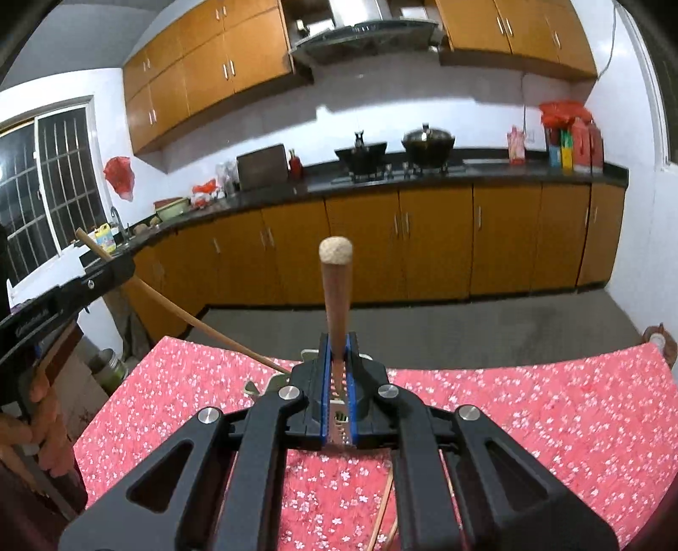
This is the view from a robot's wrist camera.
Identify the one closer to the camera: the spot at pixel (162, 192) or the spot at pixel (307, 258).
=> The spot at pixel (307, 258).
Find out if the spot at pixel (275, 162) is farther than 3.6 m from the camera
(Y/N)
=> N.
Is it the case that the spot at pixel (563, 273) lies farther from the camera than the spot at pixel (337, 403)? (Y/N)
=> Y.
